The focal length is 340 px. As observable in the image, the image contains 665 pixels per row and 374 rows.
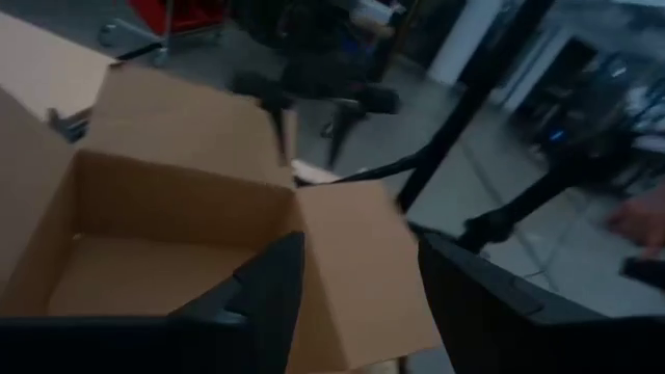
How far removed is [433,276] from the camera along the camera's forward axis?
97 millimetres

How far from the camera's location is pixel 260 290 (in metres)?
0.068

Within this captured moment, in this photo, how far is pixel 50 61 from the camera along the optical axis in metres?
0.872

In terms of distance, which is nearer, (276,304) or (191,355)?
(191,355)

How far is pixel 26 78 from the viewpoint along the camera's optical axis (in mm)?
775

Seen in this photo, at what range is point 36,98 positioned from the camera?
0.737m

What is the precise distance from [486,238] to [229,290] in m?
0.927

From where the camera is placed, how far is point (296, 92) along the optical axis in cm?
36.1

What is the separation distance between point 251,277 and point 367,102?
0.325 metres

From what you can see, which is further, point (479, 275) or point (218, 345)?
point (479, 275)

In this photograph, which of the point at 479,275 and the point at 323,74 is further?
the point at 323,74

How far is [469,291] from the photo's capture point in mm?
78

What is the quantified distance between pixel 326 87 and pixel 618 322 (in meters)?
0.341

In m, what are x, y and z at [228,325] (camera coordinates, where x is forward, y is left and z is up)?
(0.049, 0.016, -0.020)

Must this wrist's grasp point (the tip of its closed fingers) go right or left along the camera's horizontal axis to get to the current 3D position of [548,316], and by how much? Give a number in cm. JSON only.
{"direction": "right", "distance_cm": 2.7}

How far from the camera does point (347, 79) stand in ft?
1.152

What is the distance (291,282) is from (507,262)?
268.8 cm

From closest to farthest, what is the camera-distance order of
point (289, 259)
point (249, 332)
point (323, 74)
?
point (249, 332) → point (289, 259) → point (323, 74)

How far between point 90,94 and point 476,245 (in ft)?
3.515

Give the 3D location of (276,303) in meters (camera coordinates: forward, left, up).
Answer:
(0.072, 0.013, -0.025)

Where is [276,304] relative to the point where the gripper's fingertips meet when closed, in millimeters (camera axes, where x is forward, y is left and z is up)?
(-37, 23, -6)

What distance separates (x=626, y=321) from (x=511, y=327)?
0.023 m

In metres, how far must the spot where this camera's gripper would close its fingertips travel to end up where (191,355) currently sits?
0.076

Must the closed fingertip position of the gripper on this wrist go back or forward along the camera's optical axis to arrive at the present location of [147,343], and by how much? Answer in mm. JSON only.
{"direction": "back", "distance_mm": 74}

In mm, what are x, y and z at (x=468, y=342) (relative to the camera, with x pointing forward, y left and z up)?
(79, -31, -36)

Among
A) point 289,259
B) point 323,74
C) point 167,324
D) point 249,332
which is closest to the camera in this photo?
point 167,324

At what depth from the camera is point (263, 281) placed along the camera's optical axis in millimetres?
72
